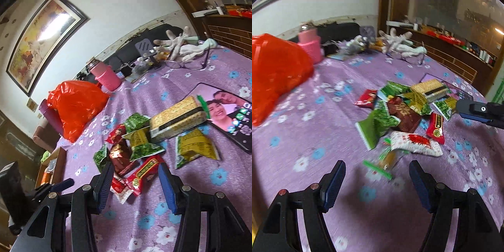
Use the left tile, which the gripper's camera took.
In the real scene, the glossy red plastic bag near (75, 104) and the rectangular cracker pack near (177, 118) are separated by 387 millimetres, point to point.
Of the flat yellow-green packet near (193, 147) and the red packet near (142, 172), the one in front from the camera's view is the flat yellow-green packet.
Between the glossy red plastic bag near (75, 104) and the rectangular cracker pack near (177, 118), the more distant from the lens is the glossy red plastic bag.
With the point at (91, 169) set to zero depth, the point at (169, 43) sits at 54 millimetres.
